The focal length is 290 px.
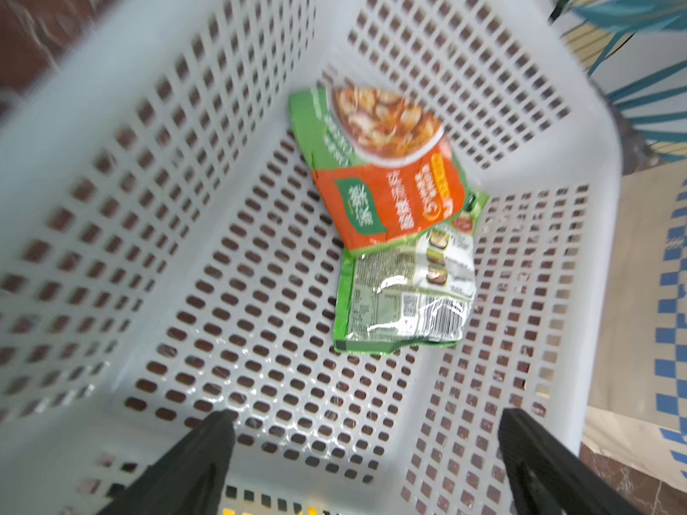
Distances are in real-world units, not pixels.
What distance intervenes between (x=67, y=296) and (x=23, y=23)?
15.9cm

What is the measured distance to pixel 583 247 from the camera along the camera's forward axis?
0.19 meters

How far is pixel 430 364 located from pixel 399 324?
55 millimetres

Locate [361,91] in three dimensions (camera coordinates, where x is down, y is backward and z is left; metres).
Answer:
(-0.121, -0.226, -0.015)

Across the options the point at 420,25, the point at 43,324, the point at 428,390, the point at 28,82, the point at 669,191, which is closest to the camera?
the point at 43,324

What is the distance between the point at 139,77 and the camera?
96 mm

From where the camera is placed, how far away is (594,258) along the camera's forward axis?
183 mm

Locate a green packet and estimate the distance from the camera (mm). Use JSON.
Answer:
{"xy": [402, 298], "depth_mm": 218}

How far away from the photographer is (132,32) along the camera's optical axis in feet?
0.31

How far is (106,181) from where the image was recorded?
104 mm

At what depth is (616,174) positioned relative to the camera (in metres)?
0.20

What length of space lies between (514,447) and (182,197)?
16.6 centimetres

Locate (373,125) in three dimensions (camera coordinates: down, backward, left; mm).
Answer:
(-97, -226, -25)

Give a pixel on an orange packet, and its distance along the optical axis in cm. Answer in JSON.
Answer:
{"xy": [384, 185], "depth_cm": 22.1}

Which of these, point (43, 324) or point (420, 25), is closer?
point (43, 324)

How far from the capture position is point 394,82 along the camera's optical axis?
23.9cm

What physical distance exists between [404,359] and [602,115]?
23.2cm

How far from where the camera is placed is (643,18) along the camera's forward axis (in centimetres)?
35.2

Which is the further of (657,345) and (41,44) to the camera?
(657,345)
